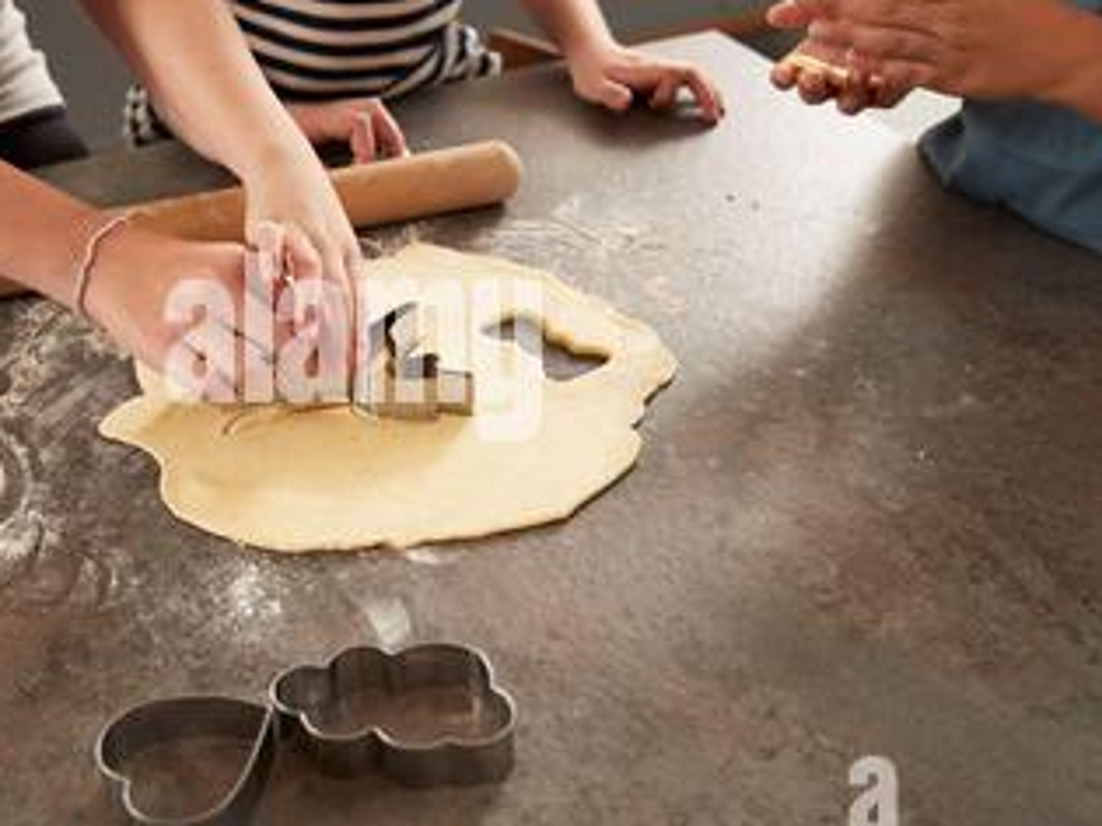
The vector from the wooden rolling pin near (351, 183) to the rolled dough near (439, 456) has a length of 29 centimetres.
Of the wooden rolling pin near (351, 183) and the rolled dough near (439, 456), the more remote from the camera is the wooden rolling pin.
